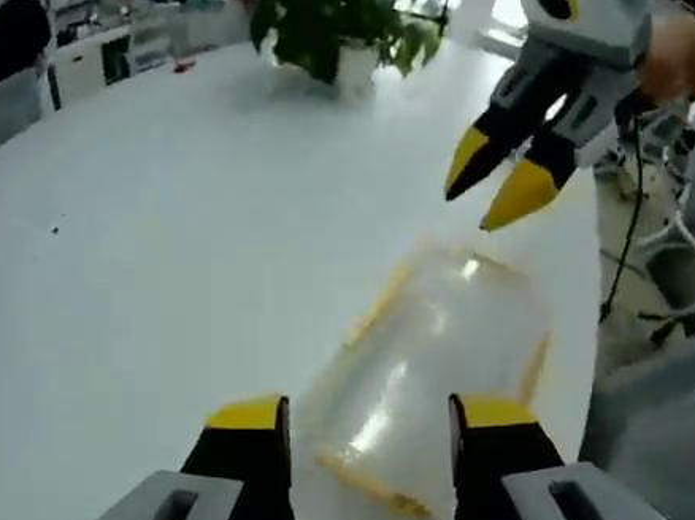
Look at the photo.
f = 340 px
Input: how far away is the white round table at (142, 256) from the camera in this shot
Measure in metres. Answer in a sentence.
Output: The scene depth at the white round table at (142, 256) is 0.30m.
Input: how far away is point (435, 289) from the camera in this shot
Measure in metres. Tell me briefly.
Output: The scene depth at point (435, 289) is 0.31m.
Input: how far away is point (405, 378) from the camera in this shot
Measure in metres. Tell me briefly.
Output: The scene depth at point (405, 378) is 0.24m.
